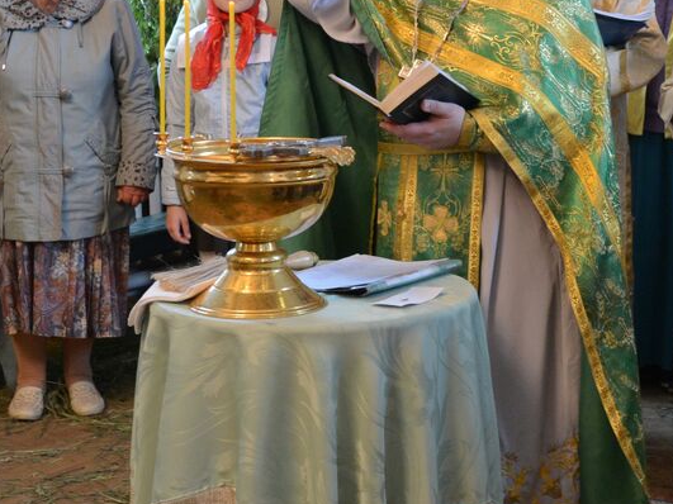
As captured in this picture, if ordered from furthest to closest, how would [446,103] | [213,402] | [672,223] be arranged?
[672,223]
[446,103]
[213,402]

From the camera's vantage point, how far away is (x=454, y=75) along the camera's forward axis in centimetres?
378

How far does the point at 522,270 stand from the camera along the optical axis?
391cm

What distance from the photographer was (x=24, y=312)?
19.8 ft

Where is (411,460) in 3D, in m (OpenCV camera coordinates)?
(0.14, 0.39, 3.21)

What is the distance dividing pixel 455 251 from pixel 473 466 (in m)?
0.69

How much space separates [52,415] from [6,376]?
0.43m

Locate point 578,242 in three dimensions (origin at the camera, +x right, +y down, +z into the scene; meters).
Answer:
(0.55, -0.02, 3.85)

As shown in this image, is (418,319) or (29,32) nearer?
(418,319)

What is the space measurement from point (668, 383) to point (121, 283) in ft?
6.83

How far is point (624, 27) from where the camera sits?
14.3 ft

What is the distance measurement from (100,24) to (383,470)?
10.7ft

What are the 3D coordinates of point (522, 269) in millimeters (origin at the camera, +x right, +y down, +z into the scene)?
(430, 40, 3906)

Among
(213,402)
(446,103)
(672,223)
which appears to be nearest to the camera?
(213,402)

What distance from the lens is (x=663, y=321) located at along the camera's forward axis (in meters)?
5.93

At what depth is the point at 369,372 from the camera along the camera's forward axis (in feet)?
10.2

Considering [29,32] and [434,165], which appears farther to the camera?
[29,32]

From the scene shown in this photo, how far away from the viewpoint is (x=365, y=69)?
4072 millimetres

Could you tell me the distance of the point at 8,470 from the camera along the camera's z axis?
547cm

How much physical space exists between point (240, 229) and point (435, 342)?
0.43 metres

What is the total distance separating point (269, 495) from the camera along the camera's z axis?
3153mm

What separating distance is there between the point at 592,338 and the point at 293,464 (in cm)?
100
